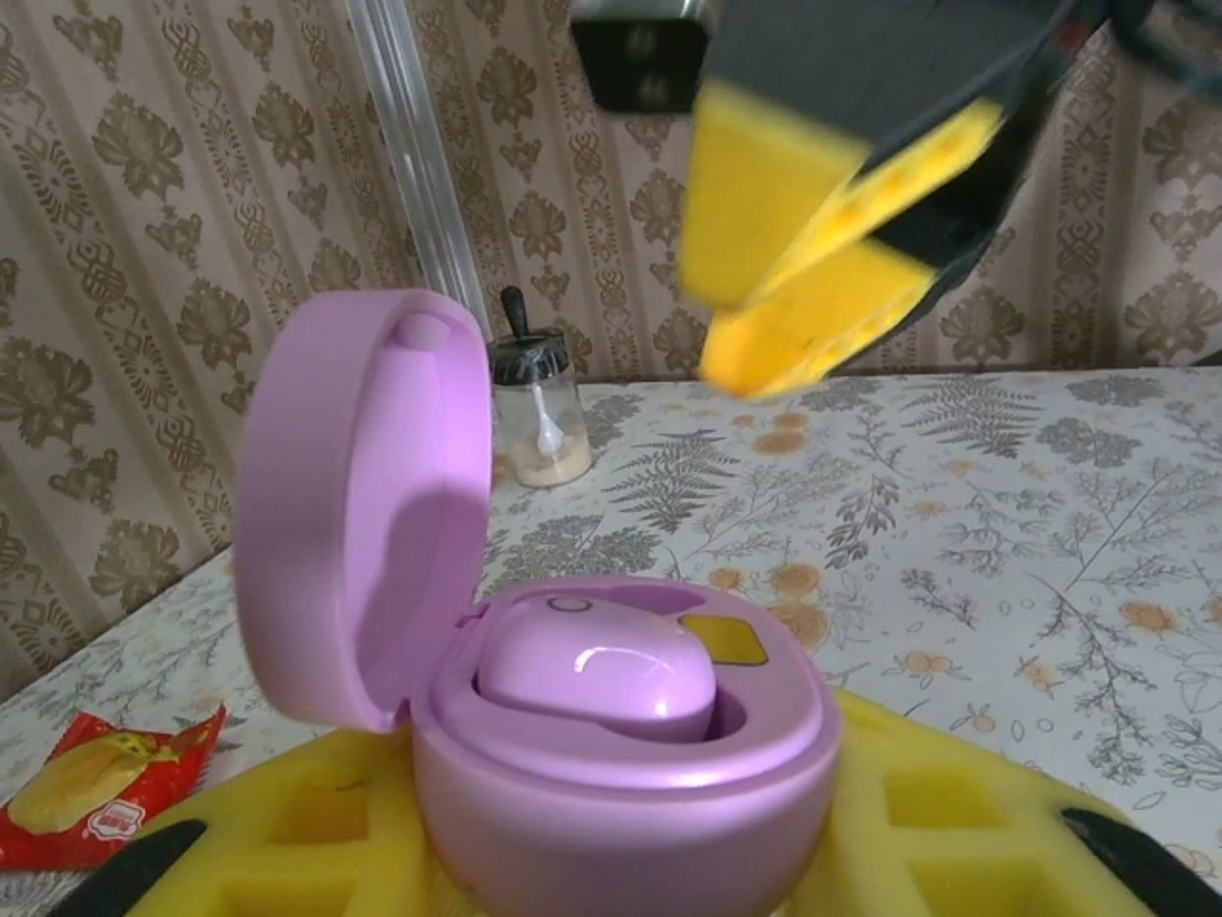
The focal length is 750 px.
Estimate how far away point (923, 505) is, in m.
0.458
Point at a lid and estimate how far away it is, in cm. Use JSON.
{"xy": [388, 564], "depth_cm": 8.4}
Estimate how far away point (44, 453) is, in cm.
48.6
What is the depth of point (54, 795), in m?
0.331
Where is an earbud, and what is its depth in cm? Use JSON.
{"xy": [621, 667], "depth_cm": 6.1}
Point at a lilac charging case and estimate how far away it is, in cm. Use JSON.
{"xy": [558, 816], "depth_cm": 5.2}
